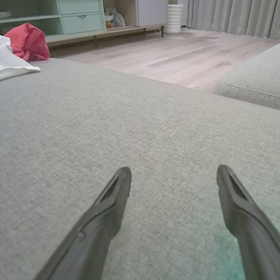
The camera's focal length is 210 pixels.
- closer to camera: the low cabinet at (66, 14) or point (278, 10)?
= low cabinet at (66, 14)
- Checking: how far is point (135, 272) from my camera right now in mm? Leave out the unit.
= 88
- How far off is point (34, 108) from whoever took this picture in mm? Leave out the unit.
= 239
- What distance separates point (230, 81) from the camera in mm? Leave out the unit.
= 445
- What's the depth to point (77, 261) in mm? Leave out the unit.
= 63
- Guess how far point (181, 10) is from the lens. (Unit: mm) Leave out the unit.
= 2967
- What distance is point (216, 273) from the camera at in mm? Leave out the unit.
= 83
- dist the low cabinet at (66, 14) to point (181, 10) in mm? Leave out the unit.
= 1689
